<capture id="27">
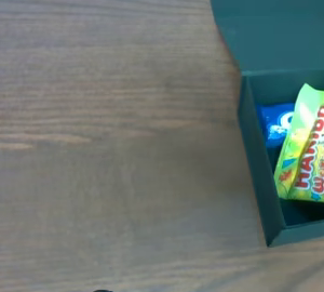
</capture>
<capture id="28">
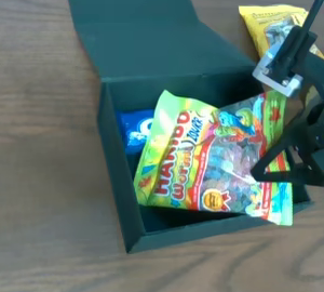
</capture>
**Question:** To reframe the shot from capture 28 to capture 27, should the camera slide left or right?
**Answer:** Left.

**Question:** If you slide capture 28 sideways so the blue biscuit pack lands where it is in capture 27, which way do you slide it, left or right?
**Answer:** Right.

